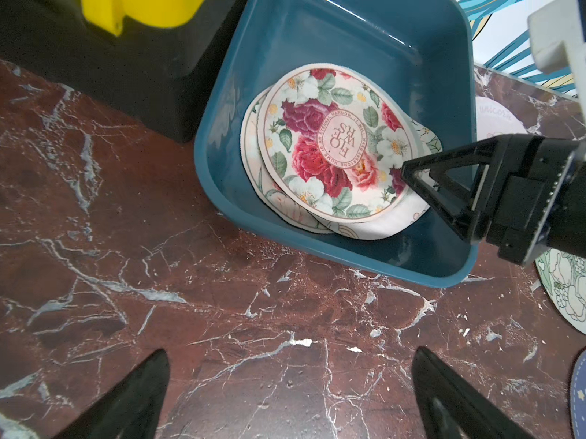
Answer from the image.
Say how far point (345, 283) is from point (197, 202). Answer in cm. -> about 16.2 centimeters
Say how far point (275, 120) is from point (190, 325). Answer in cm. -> about 19.6 centimeters
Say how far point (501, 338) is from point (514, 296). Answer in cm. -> about 5.9 centimeters
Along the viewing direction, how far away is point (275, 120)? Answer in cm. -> about 25.4 centimeters
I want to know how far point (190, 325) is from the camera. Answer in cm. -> about 20.0 centimeters
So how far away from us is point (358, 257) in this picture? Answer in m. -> about 0.179 meters
